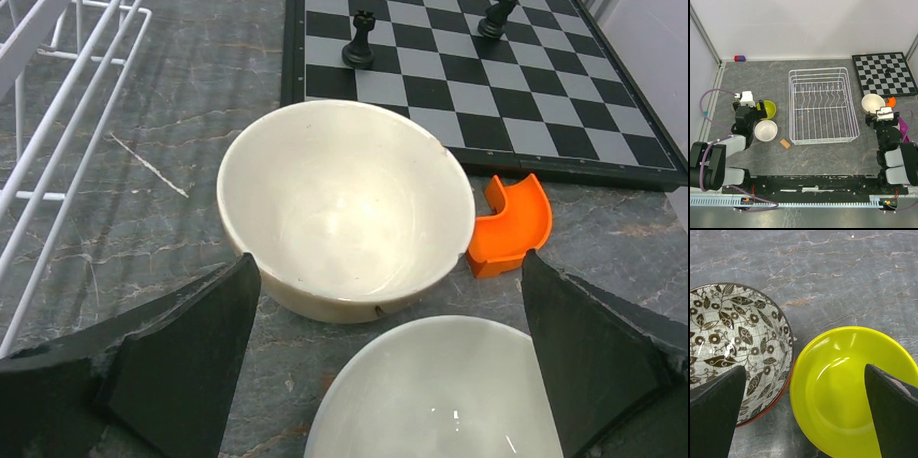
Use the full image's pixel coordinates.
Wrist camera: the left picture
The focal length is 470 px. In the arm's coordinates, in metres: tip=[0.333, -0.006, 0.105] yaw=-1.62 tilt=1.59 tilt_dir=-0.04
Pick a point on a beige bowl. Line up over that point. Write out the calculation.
Beige bowl: pixel (344, 210)
Where the gripper would land: (367, 313)
Error right in the picture: about -0.008 m
Error up in the picture: about 0.087 m
Picture right, in the arm's axes = (cos(yaw), sin(yaw)) = (cos(-1.62), sin(-1.62)) = (-0.049, -0.999)
Picture up, in the arm's axes = (-sin(yaw), cos(yaw)) = (0.999, -0.049)
Move = error right * picture right + error up * picture up = -0.008 * (-0.049, -0.999) + 0.087 * (0.999, -0.049) = (0.087, 0.004) m
Goal = tip + move = (0.333, -0.006) + (0.087, 0.004) = (0.420, -0.002) m
Length of the move = sqrt(0.087^2 + 0.004^2) = 0.087 m
Already lined up (within 0.02 m)? 0.087 >= 0.02, so no
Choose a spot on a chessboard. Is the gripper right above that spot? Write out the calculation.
Chessboard: pixel (478, 50)
Where the gripper would land: (367, 313)
Error right in the picture: about 0.090 m
Error up in the picture: about 0.273 m
Picture right, in the arm's axes = (cos(yaw), sin(yaw)) = (cos(-1.62), sin(-1.62)) = (-0.049, -0.999)
Picture up, in the arm's axes = (-sin(yaw), cos(yaw)) = (0.999, -0.049)
Move = error right * picture right + error up * picture up = 0.090 * (-0.049, -0.999) + 0.273 * (0.999, -0.049) = (0.268, -0.103) m
Goal = tip + move = (0.333, -0.006) + (0.268, -0.103) = (0.601, -0.109) m
Length of the move = sqrt(0.268^2 + (-0.103)^2) = 0.287 m
Lined up (within 0.02 m)? 0.287 >= 0.02, so no
